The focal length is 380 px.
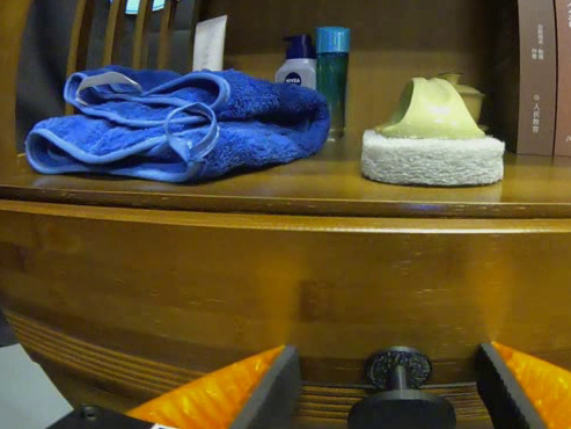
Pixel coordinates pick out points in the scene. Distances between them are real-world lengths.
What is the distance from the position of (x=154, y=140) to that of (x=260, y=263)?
102 millimetres

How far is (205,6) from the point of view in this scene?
18.26 inches

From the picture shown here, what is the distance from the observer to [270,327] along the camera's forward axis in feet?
0.480

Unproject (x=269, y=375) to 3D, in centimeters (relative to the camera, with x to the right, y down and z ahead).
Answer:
(-0.9, 6.4, 12.3)

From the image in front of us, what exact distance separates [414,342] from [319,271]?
4.9cm

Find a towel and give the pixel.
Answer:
(176, 122)

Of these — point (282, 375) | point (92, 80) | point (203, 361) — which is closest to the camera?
point (282, 375)

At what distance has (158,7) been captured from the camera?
0.370 meters

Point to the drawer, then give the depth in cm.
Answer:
[382,290], 13.1 cm

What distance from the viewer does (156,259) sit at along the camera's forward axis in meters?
0.152

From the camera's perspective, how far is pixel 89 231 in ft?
0.523

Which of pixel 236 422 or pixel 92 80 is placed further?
pixel 92 80

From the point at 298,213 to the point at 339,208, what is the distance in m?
0.017

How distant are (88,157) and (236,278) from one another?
5.16 inches

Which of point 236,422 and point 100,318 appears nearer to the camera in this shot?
point 236,422

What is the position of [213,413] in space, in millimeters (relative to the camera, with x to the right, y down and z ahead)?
(-26, 68, 99)

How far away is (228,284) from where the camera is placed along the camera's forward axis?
0.479 ft

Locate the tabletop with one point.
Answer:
(568, 188)

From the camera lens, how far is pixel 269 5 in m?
0.449

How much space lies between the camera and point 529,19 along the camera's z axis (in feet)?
0.792
